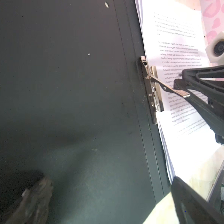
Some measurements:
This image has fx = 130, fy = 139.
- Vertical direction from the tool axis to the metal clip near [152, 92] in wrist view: up
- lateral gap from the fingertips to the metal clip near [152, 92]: right by 7 centimetres
